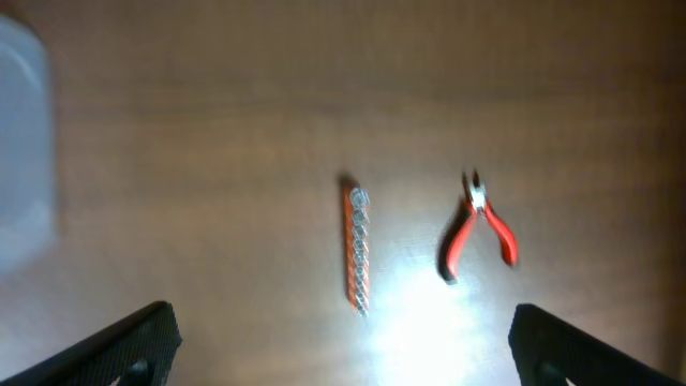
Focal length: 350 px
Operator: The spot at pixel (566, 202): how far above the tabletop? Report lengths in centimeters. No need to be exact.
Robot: Its height is 0 cm.
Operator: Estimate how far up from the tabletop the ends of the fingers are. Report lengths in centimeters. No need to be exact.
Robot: The tips are 22 cm up.
